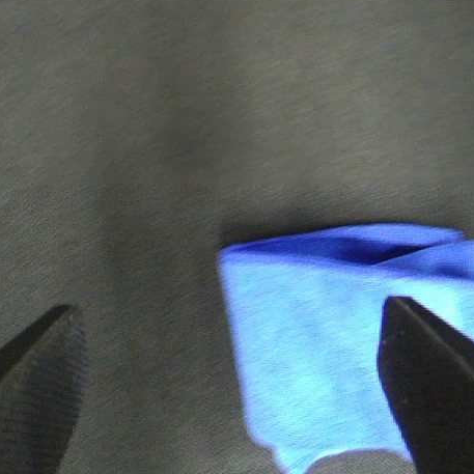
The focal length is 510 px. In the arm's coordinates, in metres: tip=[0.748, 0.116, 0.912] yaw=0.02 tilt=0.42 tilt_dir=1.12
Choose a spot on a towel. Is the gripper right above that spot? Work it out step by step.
Towel: pixel (305, 295)
Spot straight below the gripper: (160, 259)
Gap right in the image ≈ 0.086 m
Gap up in the image ≈ -0.022 m
Image right, in the arm's axes = (cos(yaw), sin(yaw)) = (cos(0.02), sin(0.02)) = (1.000, 0.020)
Image up, in the arm's axes = (-sin(yaw), cos(yaw)) = (-0.020, 1.000)
Move = gap right × image right + gap up × image up = 0.086 × (1.000, 0.020) + (-0.022) × (-0.020, 1.000) = (0.086, -0.020) m
Target = tip + move = (0.748, 0.116) + (0.086, -0.020) = (0.834, 0.096) m
Length of the move = √(0.086² + (-0.020)²) = 0.088 m
Lined up (within 0.02 m)? 0.088 ≥ 0.02, so no
